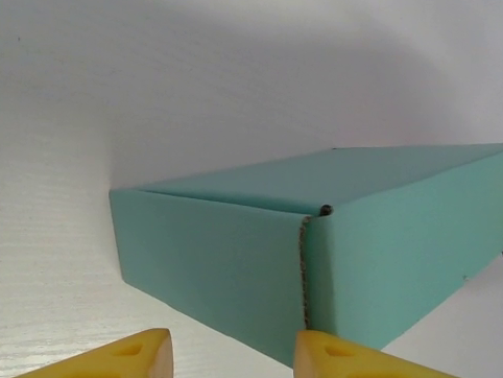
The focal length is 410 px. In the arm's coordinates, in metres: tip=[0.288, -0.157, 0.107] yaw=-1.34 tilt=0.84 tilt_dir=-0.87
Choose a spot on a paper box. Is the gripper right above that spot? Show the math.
Paper box: pixel (320, 239)
Where the gripper would land: (78, 268)
Error right in the image ≈ 0.012 m
Error up in the image ≈ 0.025 m
Image right, in the arm's axes = (cos(yaw), sin(yaw)) = (cos(-1.34), sin(-1.34)) = (0.229, -0.973)
Image up, in the arm's axes = (-sin(yaw), cos(yaw)) = (0.973, 0.229)
Move = error right × image right + error up × image up = 0.012 × (0.229, -0.973) + 0.025 × (0.973, 0.229) = (0.027, -0.006) m
Goal = tip + move = (0.288, -0.157) + (0.027, -0.006) = (0.315, -0.163) m
Length of the move = √(0.027² + (-0.006)²) = 0.028 m
Lined up (within 0.02 m)? 0.028 ≥ 0.02, so no
